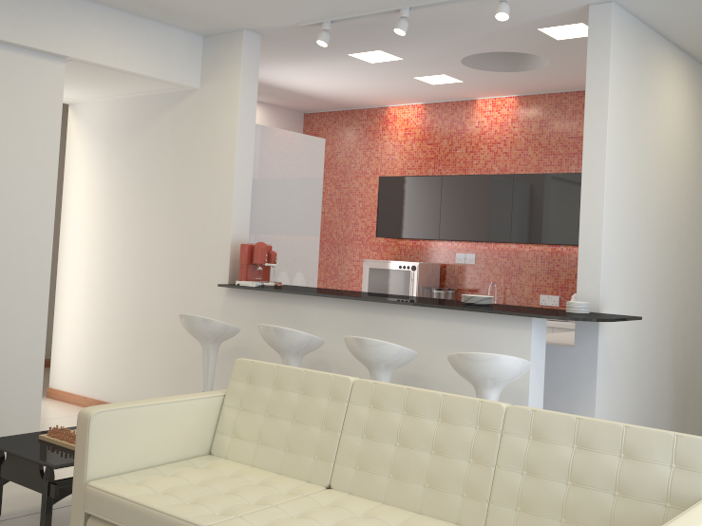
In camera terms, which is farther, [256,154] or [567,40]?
[256,154]

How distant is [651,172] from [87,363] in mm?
5003

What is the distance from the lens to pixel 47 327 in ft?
32.0

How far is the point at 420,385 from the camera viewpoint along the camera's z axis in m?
5.35

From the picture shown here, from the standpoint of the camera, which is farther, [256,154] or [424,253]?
[424,253]

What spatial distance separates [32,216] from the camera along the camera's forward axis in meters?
5.77

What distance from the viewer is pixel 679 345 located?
653 centimetres

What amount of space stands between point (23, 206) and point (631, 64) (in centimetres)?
420

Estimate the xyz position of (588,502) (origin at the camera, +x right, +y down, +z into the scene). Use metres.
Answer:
(0.86, 0.87, 3.10)

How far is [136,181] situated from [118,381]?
1.72 m

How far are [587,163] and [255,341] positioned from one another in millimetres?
2695

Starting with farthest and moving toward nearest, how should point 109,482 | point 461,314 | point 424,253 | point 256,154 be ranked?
point 424,253 > point 256,154 > point 461,314 > point 109,482

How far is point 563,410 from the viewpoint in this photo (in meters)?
5.41

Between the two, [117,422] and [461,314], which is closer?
[117,422]

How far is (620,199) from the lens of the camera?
548cm

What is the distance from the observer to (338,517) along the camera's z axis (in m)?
3.40

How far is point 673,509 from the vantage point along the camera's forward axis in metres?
2.93

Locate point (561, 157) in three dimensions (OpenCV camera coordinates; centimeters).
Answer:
(204, -103, 811)

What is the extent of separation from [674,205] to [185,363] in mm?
3977

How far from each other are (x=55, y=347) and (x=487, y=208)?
170 inches

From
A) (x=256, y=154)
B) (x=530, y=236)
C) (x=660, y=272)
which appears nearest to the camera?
(x=660, y=272)

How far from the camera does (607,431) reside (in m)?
3.13

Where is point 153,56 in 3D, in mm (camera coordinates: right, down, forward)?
(-1513, -1582, 6368)
